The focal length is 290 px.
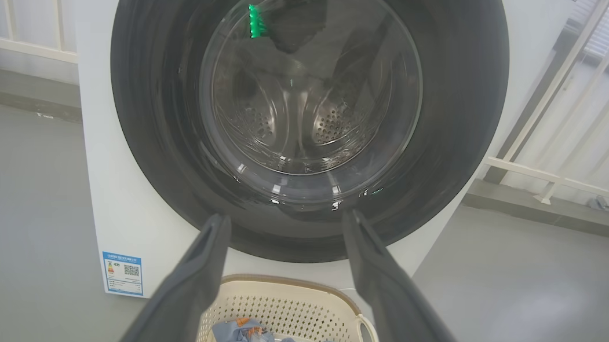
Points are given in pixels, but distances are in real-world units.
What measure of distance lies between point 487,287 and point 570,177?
0.902 m

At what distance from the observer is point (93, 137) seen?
1.231 ft

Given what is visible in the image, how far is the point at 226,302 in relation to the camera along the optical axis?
514 mm

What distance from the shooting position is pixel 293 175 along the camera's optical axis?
47.6cm

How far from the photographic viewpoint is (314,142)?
1.502 feet

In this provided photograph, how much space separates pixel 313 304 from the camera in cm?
55.3

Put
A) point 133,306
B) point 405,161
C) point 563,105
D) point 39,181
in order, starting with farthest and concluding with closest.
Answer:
point 563,105, point 39,181, point 133,306, point 405,161

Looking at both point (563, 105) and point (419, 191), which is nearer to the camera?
point (419, 191)

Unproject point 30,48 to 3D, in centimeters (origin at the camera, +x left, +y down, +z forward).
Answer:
(103.5, -46.5, 99.9)

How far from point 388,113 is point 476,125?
0.362 feet

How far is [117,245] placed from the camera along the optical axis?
472mm

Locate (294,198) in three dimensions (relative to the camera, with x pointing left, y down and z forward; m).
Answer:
(0.016, 0.045, 0.467)

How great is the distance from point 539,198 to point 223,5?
1.696 meters

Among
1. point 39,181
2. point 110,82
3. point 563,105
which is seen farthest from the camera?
point 563,105

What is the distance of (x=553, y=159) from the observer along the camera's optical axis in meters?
1.367

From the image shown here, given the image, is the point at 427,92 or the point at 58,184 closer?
the point at 427,92

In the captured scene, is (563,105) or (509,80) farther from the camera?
(563,105)

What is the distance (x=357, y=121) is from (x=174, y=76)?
0.259m

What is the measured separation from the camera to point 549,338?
2.517ft

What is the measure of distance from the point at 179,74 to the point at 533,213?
163.5 centimetres

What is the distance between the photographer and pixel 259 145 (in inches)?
17.66

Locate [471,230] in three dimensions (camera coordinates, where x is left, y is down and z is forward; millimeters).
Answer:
(-678, 244, 1190)

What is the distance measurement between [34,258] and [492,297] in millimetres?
1171
